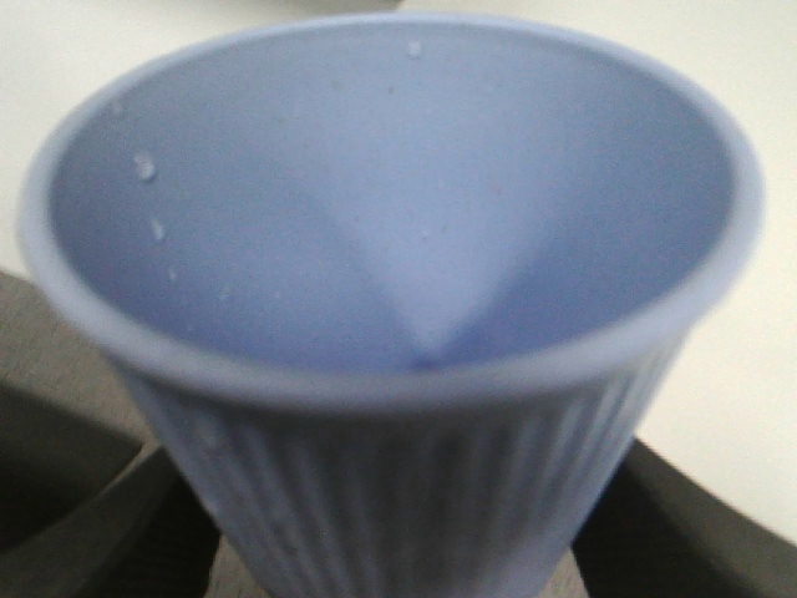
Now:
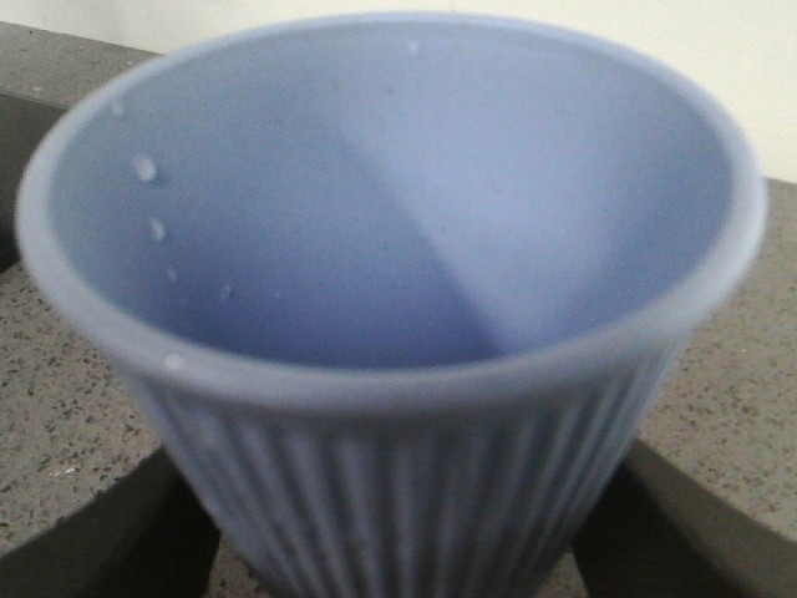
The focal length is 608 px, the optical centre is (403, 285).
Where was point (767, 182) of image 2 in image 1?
hidden
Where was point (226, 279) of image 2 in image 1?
moved
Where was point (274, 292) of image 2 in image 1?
moved
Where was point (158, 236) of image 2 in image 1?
moved
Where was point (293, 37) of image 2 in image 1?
moved
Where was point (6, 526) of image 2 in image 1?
out of view
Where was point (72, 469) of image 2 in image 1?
out of view
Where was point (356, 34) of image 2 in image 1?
moved
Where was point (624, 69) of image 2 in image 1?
moved
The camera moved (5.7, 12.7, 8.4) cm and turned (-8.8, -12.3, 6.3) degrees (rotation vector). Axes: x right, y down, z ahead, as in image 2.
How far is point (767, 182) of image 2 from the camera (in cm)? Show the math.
Same point in image 1: hidden, so can't triangulate
Depth by eye ≈ 33.0 cm
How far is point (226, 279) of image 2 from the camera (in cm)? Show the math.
Same point in image 1: it moved, so can't triangulate
Depth by eye ≈ 10.4 cm
